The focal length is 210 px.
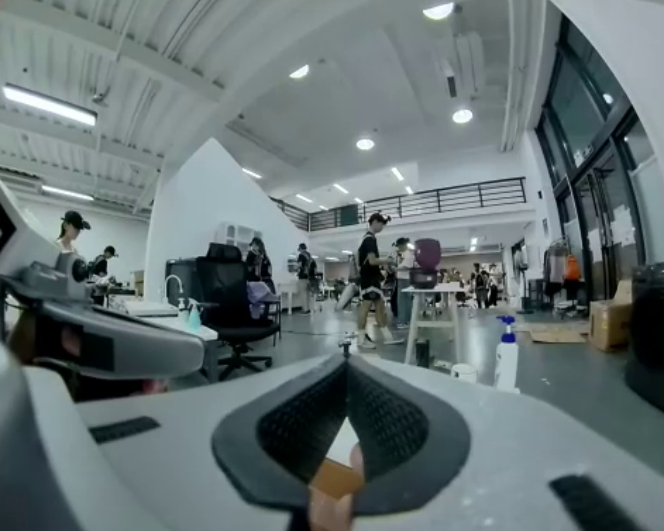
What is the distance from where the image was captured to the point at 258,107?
16.879ft

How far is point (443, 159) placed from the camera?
226.52 inches

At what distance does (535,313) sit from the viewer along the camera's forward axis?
3.355 metres

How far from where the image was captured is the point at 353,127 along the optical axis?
5956 millimetres

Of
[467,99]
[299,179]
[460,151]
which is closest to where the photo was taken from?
[467,99]

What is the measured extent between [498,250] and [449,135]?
14.291 feet

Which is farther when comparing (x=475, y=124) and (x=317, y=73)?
(x=475, y=124)

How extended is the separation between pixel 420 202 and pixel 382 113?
298.4cm

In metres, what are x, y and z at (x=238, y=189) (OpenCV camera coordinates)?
(-2.029, -1.615, 4.229)

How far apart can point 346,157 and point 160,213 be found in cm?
657.6

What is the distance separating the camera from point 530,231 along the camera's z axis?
173.64 inches

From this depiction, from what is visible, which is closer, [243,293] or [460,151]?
[243,293]

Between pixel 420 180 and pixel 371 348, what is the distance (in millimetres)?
5858

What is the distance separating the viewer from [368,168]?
705.2 cm

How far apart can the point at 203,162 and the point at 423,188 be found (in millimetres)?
6085

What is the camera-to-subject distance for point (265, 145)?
691.5 centimetres

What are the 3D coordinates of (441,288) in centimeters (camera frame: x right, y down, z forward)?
(99.0, 21.5, 176.8)

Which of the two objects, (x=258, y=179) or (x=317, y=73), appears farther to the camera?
(x=258, y=179)

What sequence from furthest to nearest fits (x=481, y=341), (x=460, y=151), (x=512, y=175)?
(x=460, y=151) → (x=512, y=175) → (x=481, y=341)

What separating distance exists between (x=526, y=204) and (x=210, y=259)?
22.104 ft

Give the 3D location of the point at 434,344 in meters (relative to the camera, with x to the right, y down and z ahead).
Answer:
(1.298, 1.029, 2.458)

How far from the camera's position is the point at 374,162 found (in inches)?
271.62

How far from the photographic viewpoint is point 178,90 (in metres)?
1.494
